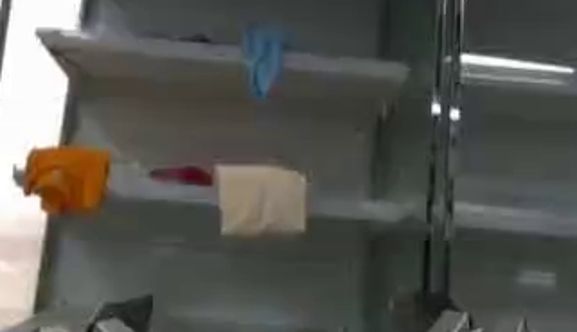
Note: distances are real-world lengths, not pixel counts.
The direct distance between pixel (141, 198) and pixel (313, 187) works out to 0.57 m.
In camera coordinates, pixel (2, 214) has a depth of 1.63 m.
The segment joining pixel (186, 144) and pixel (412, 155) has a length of 0.68 m.
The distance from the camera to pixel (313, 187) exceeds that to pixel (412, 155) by 0.36 m.
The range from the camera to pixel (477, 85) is 1.37 m.
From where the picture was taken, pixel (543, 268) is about 1.71 m away.
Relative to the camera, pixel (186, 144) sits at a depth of 1.74 m.
